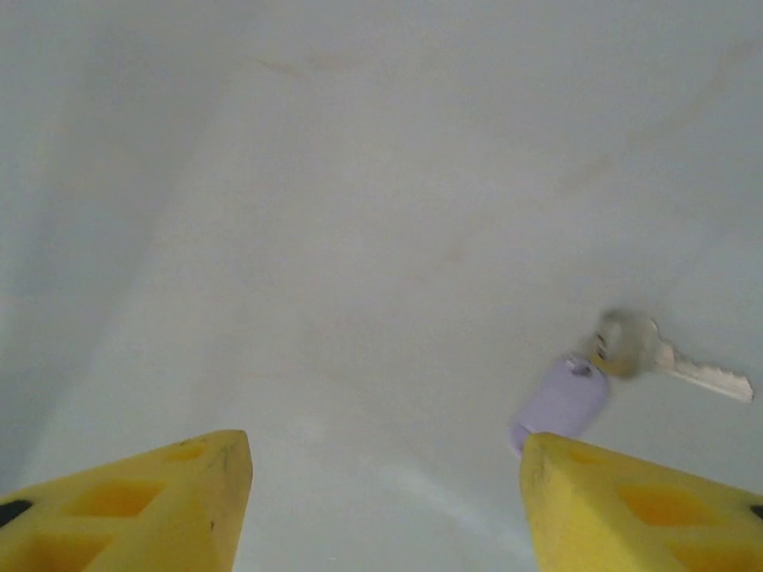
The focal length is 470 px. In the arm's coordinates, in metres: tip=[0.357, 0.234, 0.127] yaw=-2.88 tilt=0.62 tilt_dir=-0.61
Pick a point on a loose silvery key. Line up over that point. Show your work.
Loose silvery key: at (674, 360)
Where the gripper would land: (497, 364)
Gap right in the image ~ 0.064 m
Gap up in the image ~ 0.007 m
Image right, in the arm's axes = (cos(yaw), sin(yaw)) = (cos(-2.88), sin(-2.88)) = (-0.966, -0.259)
Image up, in the arm's axes = (-sin(yaw), cos(yaw)) = (0.259, -0.966)
Move = gap right * image right + gap up * image up = 0.064 * (-0.966, -0.259) + 0.007 * (0.259, -0.966) = (-0.060, -0.023) m
Target = tip + move = (0.357, 0.234) + (-0.060, -0.023) = (0.297, 0.211) m
Distance to move = sqrt((-0.060)**2 + (-0.023)**2) = 0.064 m
Lined up before moving (within 0.02 m)? 0.064 >= 0.02, so no
